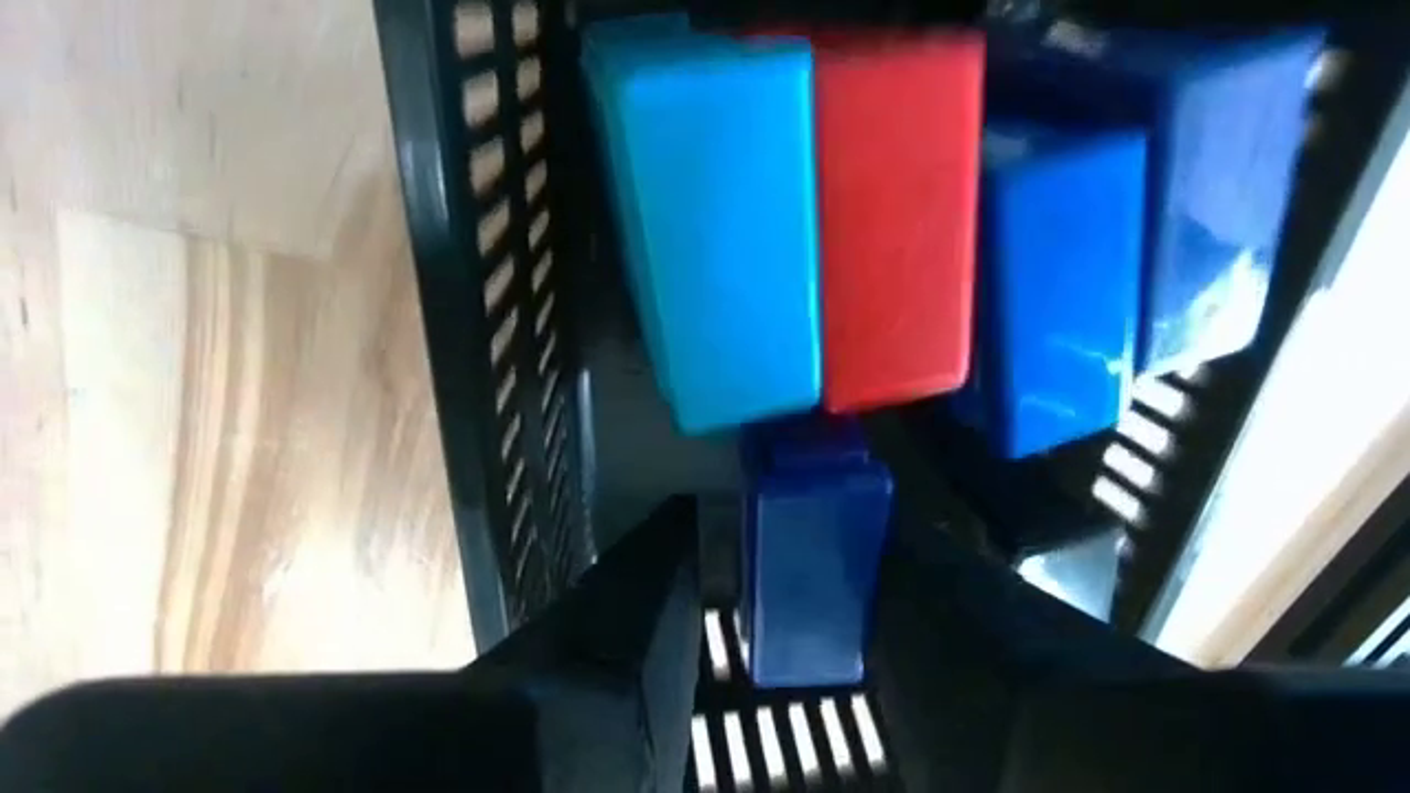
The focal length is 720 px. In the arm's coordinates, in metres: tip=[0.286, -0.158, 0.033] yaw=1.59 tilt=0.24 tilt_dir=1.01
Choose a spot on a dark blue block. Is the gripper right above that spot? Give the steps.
Dark blue block: pixel (816, 549)
Where the gripper would land: (789, 518)
Error right in the image ≈ -0.003 m
Error up in the image ≈ 0.010 m (measured parallel to the ground, though from here the point appears below the landing spot)
Image right, in the arm's axes = (cos(yaw), sin(yaw)) = (cos(1.59), sin(1.59)) = (-0.019, 1.000)
Image up, in the arm's axes = (-sin(yaw), cos(yaw)) = (-1.000, -0.019)
Move = error right * image right + error up * image up = -0.003 * (-0.019, 1.000) + 0.010 * (-1.000, -0.019) = (-0.010, -0.003) m
New position = tip + move = (0.286, -0.158) + (-0.010, -0.003) = (0.276, -0.161) m
Length of the move = sqrt((-0.010)^2 + (-0.003)^2) = 0.010 m
Lined up (within 0.02 m)? 0.010 < 0.02, so yes
